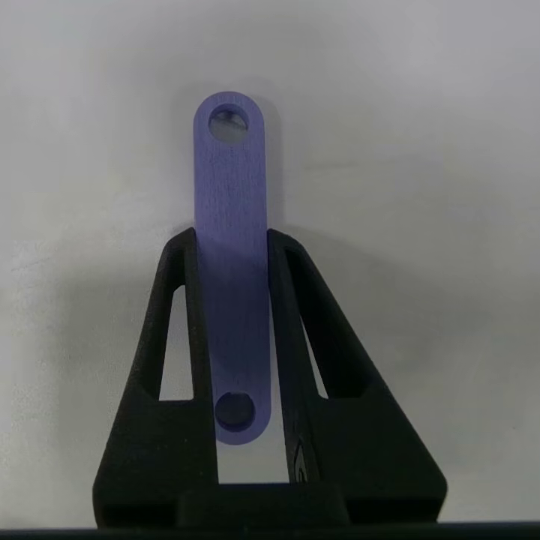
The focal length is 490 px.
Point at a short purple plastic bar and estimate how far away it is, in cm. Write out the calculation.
Location: (228, 162)
Endpoints: (227, 91), (237, 444)
Size in the image = √((237 − 227)² + (444 − 91)²) = 353 px
Physical size ≈ 8.8 cm
Distance = focal length × physical size / size in the image = 490 × 8.8 / 353 = 12.2 cm
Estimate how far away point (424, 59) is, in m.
0.131
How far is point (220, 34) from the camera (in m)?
0.132
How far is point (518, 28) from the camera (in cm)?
13.1
